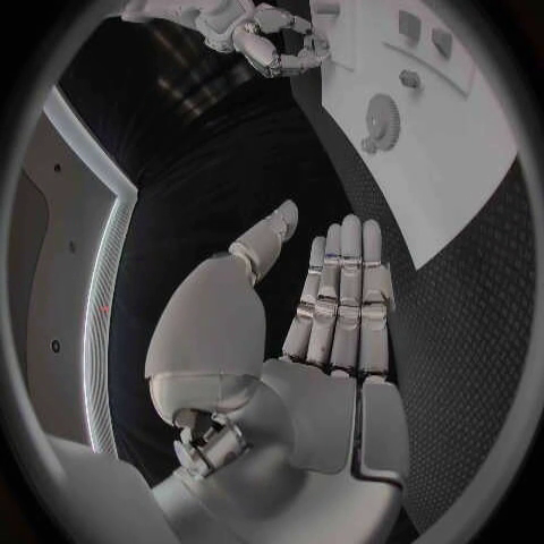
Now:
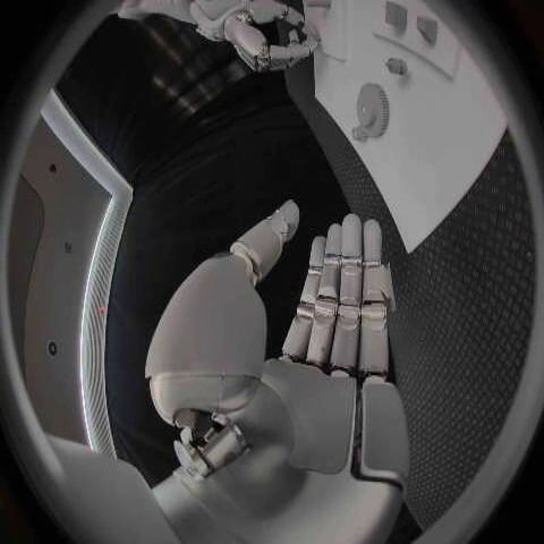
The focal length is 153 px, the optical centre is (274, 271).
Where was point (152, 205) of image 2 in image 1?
[156, 206]
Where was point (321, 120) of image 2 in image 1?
[328, 127]
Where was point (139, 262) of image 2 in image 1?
[144, 262]
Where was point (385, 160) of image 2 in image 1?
[394, 172]
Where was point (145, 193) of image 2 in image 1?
[150, 194]
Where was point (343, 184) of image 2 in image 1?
[350, 191]
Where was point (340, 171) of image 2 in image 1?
[347, 179]
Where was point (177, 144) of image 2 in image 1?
[182, 145]
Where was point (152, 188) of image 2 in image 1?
[157, 189]
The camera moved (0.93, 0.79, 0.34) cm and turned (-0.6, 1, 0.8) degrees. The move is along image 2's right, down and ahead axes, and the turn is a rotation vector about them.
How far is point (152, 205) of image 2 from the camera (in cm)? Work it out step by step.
In image 1: (156, 206)
Lens distortion: too large to triangulate
Estimated depth ≈ 107.1 cm
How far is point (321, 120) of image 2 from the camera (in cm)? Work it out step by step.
In image 1: (328, 127)
Lens distortion: too large to triangulate
Estimated depth ≈ 33.7 cm
